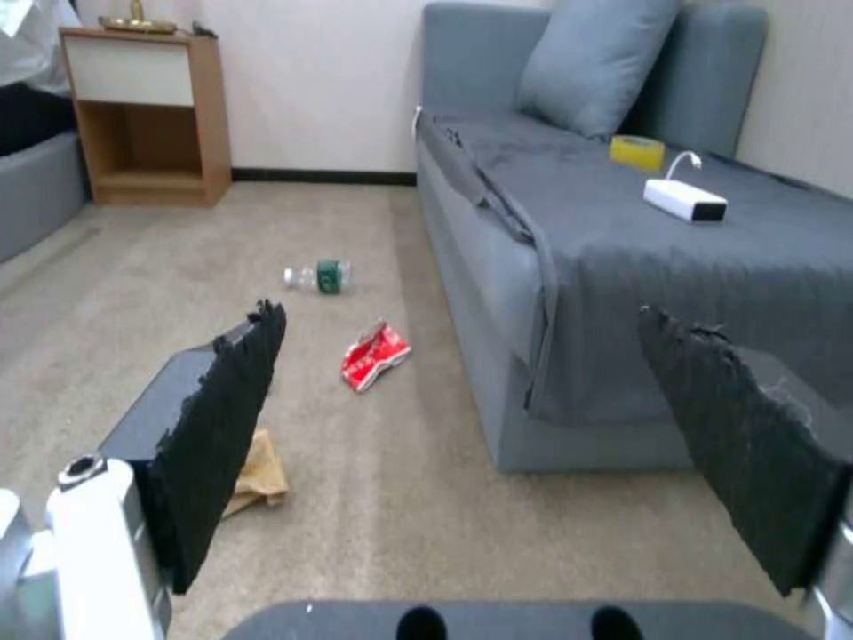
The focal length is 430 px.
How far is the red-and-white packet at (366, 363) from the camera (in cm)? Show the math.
Physical size ≈ 15.7 cm
Edge pixels: (347, 383), (397, 332)
Size in pixels = √((397 - 347)² + (383 - 332)²) = 71 px
Distance from the camera = focal length × physical size / size in pixels = 430 × 15.7 / 71 = 95.1 cm
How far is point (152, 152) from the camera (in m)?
1.822
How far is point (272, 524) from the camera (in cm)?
62.4
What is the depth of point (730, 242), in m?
0.631
